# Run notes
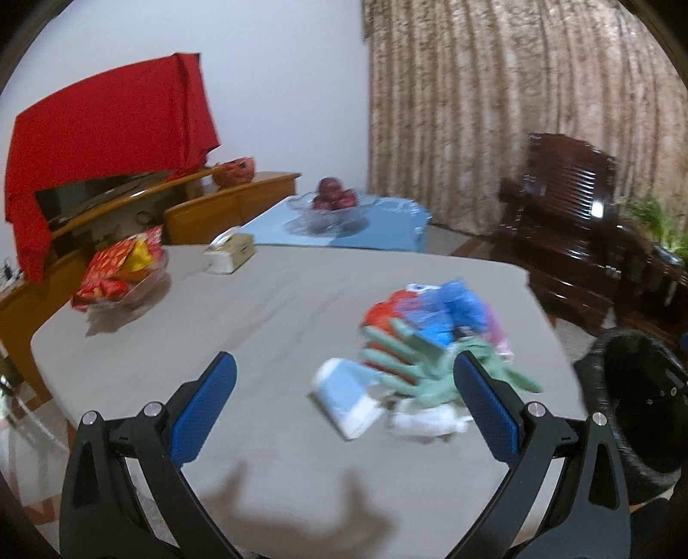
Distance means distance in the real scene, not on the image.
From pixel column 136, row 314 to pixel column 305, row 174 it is 6ft.
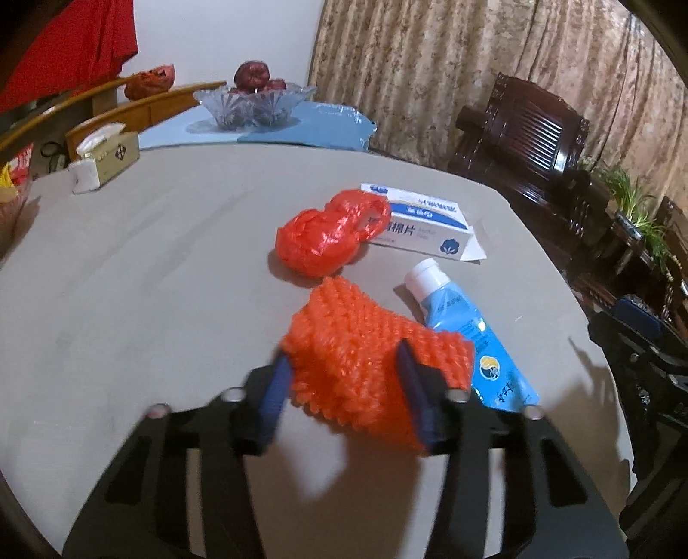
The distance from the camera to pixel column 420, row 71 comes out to 5ft.
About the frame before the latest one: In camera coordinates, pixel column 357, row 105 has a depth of 7ft.
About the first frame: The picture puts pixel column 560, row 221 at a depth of 4ft.
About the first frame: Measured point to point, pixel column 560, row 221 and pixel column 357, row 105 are 7ft apart.
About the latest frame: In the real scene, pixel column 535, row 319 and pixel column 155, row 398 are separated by 1ft, point to point.
